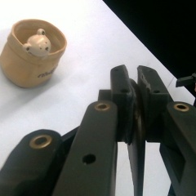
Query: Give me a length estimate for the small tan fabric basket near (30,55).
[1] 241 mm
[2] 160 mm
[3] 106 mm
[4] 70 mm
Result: 3
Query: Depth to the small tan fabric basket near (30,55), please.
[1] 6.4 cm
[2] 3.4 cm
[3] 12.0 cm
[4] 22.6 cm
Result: 4
